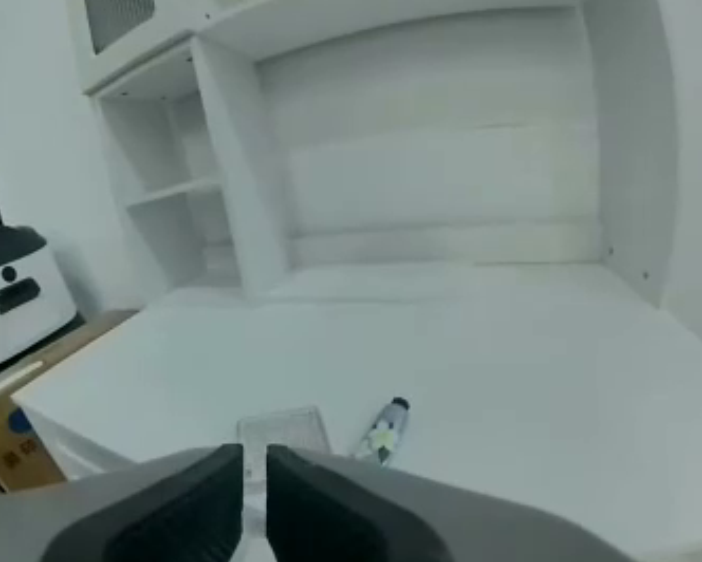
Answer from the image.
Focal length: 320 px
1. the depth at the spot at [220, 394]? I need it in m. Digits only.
0.348
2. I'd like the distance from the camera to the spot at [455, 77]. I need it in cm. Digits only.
59.8
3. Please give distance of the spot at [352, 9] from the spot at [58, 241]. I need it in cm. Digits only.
136.3
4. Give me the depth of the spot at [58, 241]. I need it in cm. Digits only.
96.4
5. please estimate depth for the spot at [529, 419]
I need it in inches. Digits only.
11.7
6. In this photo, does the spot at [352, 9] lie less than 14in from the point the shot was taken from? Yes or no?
no
